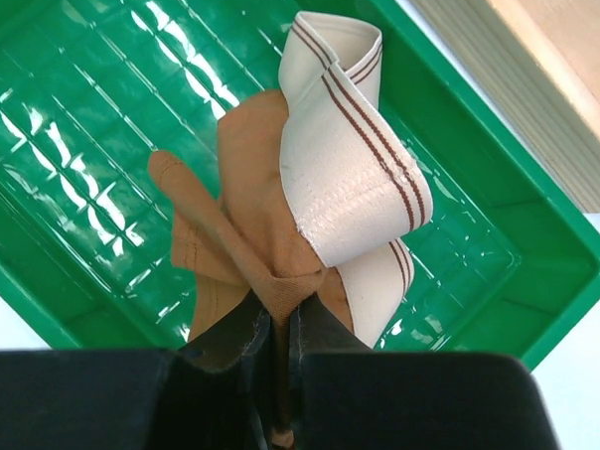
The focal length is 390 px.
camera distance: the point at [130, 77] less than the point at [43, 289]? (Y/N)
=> N
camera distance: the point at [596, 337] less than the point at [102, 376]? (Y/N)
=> N
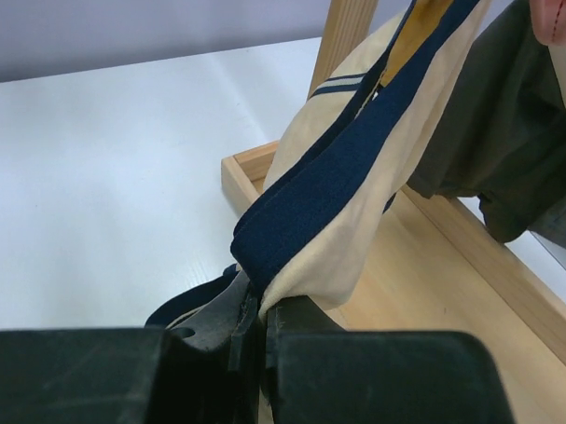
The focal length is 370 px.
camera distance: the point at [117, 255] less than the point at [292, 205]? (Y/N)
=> N
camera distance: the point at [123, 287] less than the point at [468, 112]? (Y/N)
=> N
